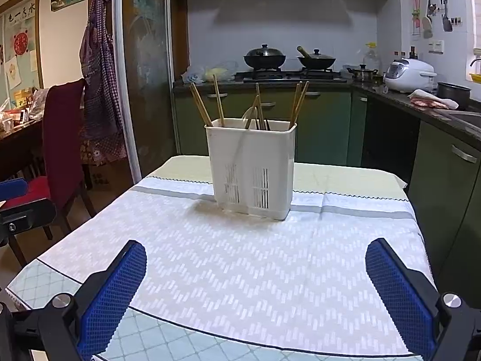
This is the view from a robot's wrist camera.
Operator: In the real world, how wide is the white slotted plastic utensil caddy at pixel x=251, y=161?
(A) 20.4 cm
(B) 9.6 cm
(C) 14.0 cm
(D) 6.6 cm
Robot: C
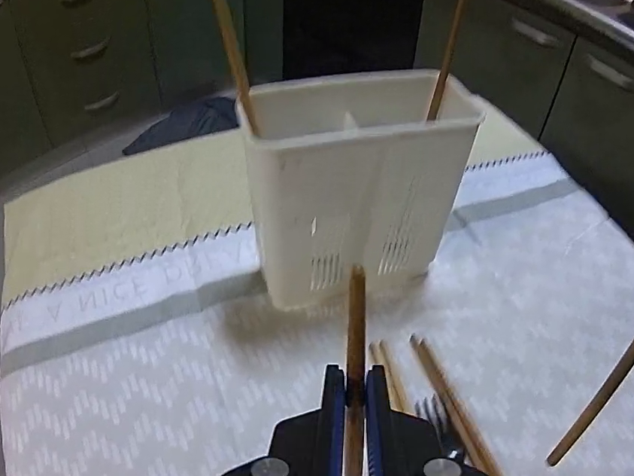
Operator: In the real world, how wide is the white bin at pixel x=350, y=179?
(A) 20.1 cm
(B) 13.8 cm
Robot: B
